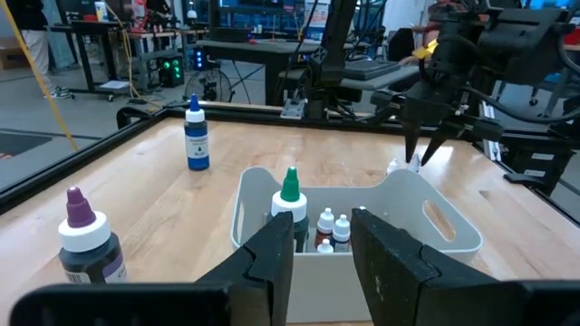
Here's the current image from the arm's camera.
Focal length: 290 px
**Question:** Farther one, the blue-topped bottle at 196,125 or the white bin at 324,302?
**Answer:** blue-topped bottle

